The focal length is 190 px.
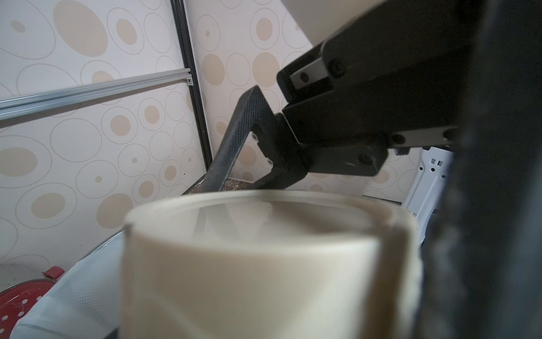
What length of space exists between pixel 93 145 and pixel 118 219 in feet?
0.76

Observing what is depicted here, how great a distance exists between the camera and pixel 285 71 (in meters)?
0.11

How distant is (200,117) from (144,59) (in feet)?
0.92

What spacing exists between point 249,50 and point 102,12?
15.95 inches

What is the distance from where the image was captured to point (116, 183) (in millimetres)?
587

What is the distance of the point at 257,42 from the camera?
2.112ft

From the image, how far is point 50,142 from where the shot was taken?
17.30 inches

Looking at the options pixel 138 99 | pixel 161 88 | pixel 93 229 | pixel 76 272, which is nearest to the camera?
pixel 76 272

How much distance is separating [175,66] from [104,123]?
326mm

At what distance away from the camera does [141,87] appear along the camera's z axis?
583 millimetres

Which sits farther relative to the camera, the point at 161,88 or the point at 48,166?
the point at 161,88

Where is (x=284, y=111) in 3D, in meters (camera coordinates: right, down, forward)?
(0.010, -0.034, 0.119)

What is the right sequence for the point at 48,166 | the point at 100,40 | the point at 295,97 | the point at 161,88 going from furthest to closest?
the point at 161,88 → the point at 100,40 → the point at 48,166 → the point at 295,97

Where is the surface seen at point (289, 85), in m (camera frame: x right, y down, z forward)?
(0.012, -0.047, 0.114)

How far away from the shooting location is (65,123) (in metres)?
0.46

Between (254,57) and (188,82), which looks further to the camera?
(188,82)

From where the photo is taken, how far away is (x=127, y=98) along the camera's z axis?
22.76 inches

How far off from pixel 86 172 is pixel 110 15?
0.40 m

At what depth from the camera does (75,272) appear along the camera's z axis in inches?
8.96

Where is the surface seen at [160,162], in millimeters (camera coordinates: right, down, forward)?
(-414, -24, 720)

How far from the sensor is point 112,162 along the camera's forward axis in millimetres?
569

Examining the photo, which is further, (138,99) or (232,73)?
(232,73)

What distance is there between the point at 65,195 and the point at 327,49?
2.242 feet
